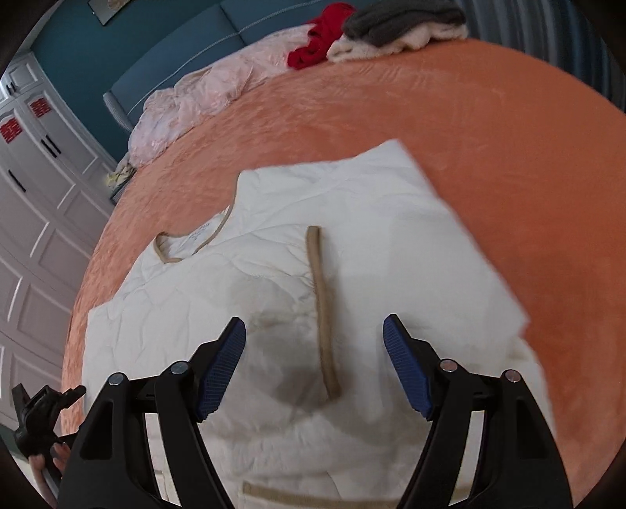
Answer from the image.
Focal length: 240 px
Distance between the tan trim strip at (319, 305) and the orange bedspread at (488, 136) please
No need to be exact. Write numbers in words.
Twenty-eight centimetres.

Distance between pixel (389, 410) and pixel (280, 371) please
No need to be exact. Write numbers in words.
Seven centimetres.

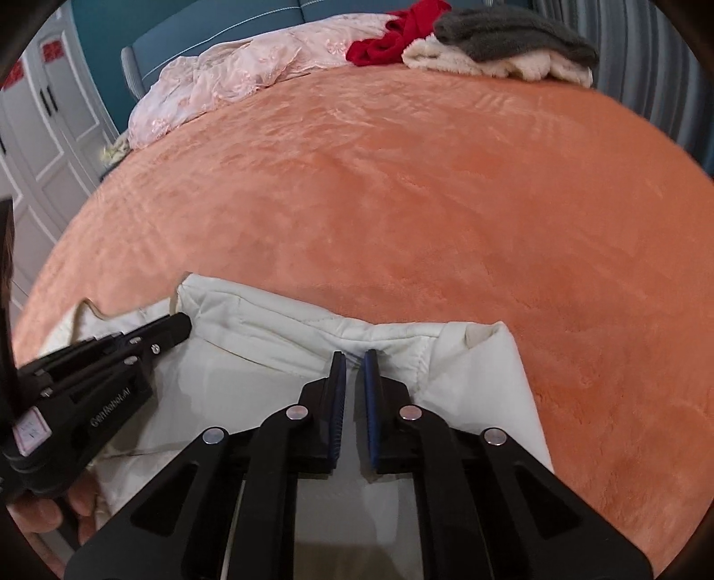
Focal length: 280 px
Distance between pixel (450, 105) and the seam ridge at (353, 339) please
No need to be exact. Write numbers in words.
Thirty-four centimetres.

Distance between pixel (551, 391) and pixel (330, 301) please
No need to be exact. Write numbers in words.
Eleven centimetres.

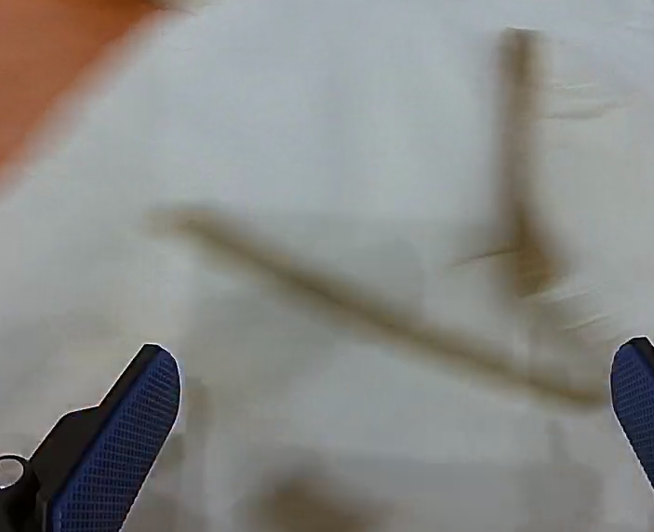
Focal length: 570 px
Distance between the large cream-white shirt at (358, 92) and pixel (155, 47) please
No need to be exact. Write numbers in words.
Seven centimetres.

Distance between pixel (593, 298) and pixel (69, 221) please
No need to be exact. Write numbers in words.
Eighteen centimetres.

